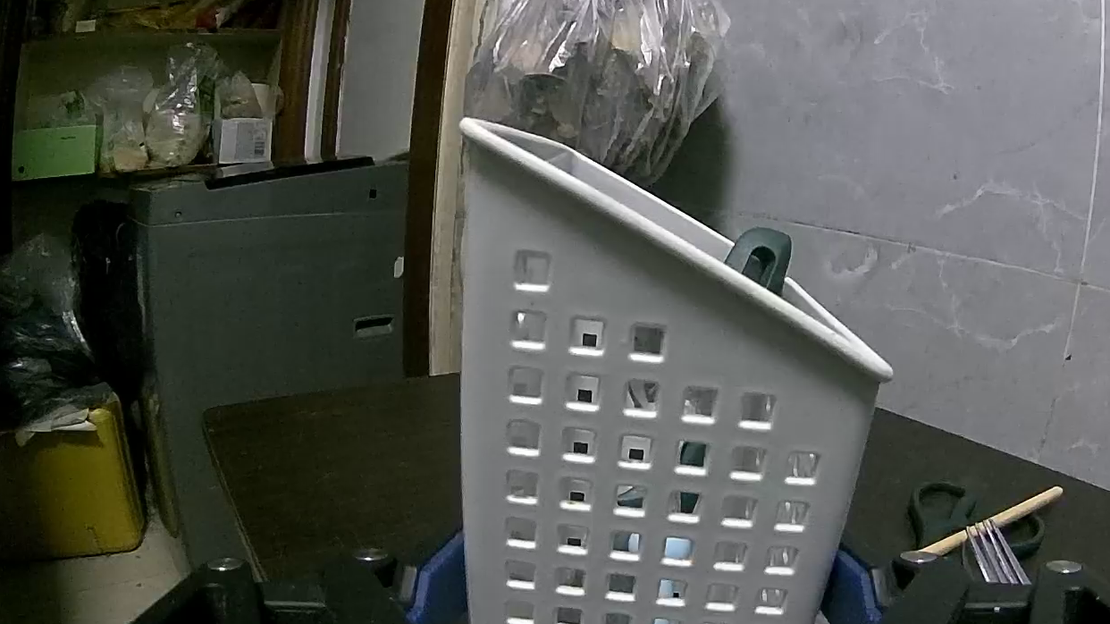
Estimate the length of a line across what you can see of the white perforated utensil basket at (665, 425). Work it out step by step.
Actual size: about 6.8 cm
Edge pixels: (461, 422), (869, 422)
Size in the image = 869 - 461 = 408 px
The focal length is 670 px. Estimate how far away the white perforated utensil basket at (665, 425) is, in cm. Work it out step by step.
Distance = focal length * actual size / size in the image = 670 * 6.8 / 408 = 11.2 cm
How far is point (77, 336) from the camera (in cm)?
107.1
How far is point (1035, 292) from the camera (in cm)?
43.5
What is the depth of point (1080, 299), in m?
0.410
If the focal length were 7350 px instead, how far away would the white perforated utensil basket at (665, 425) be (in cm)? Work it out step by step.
Distance = focal length * actual size / size in the image = 7350 * 6.8 / 408 = 122.5 cm
